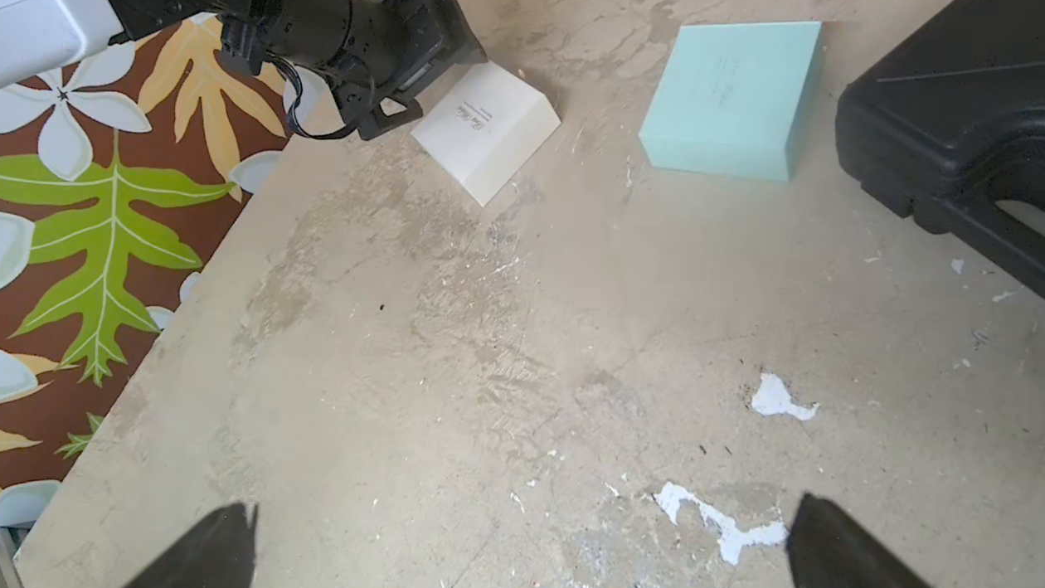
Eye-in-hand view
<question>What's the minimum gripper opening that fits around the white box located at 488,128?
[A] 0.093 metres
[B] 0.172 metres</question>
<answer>A</answer>
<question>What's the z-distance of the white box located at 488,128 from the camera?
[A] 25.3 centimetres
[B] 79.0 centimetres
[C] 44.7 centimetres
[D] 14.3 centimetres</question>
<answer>C</answer>
